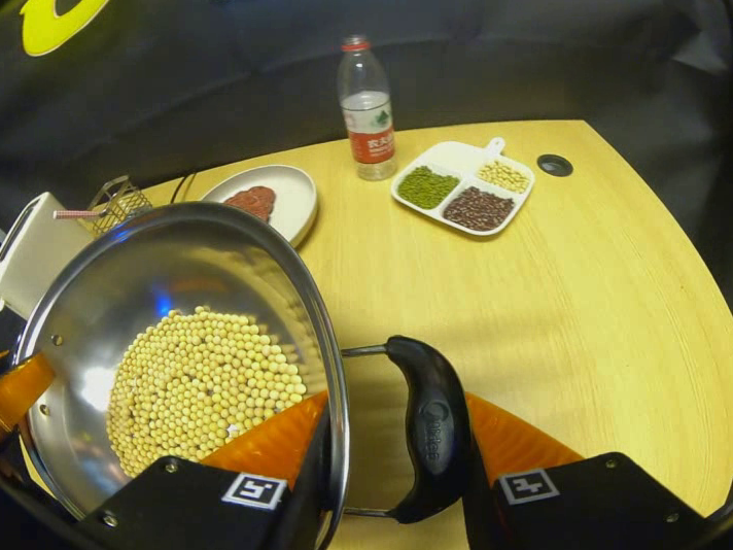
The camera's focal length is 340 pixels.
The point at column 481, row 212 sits 36.1 cm from the camera.
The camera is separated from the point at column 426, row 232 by 37.6 cm.
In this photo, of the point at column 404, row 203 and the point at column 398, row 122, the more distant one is the point at column 398, row 122.
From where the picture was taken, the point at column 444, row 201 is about 37.3 cm away.
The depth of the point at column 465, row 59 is 38.7 cm.
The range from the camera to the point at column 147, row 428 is 16.5 cm.
